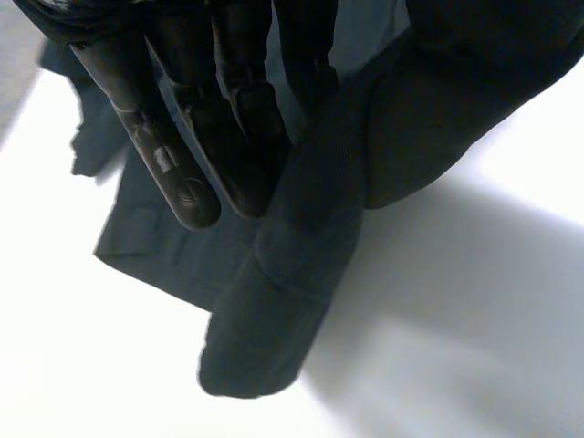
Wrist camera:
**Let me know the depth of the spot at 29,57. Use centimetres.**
62.6

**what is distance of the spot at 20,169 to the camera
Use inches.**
21.9

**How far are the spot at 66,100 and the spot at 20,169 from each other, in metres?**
0.129

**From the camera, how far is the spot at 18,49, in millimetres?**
613

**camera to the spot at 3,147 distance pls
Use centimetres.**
61.4

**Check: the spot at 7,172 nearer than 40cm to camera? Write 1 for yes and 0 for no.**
0

